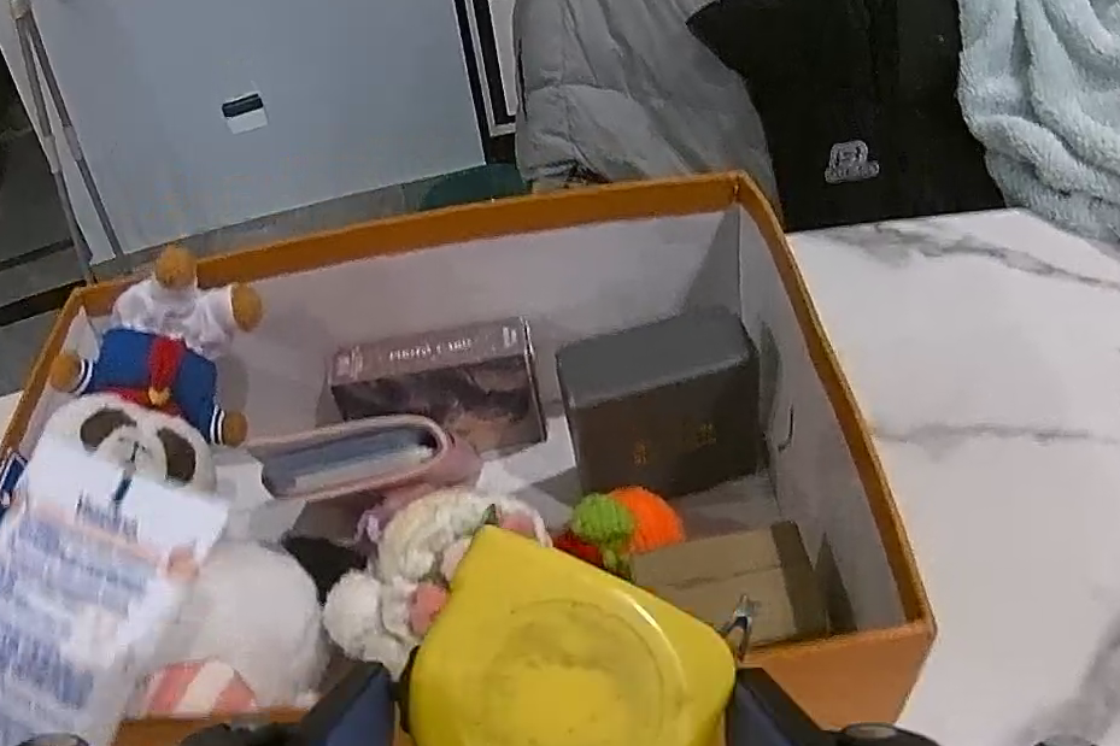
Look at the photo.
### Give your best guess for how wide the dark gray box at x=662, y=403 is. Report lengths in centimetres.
About 7.8 centimetres, judging by the image.

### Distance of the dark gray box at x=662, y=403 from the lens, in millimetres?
The depth is 352 millimetres.

